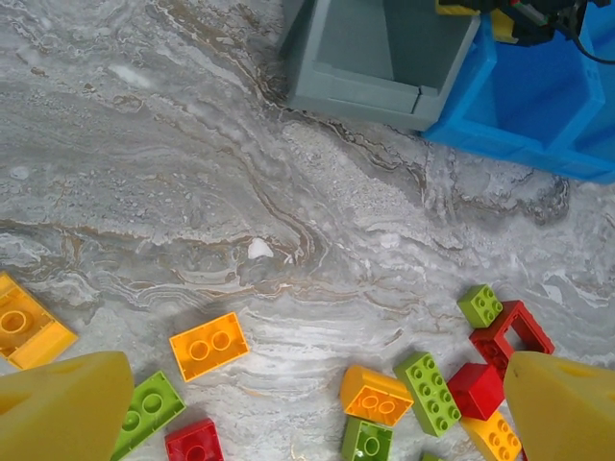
Suppose the robot picks up the orange brick @ column 208, row 346, then the small green brick @ column 368, row 441. Which way does its hand move between the picks, right or left? Right.
Scanning the photo from top to bottom, which of the orange brick @ column 208, row 346 or the small green brick @ column 368, row 441 would you reach last? The small green brick.
Sweeping upward from the bottom border of the picture, would the small green brick @ column 368, row 441 be reached after the orange brick @ column 208, row 346? No.
To close the gap between the small green brick @ column 368, row 441 and the orange brick @ column 208, row 346 by moving only the small green brick @ column 368, row 441, which way should the arm slide it in the image, left or right? Left.
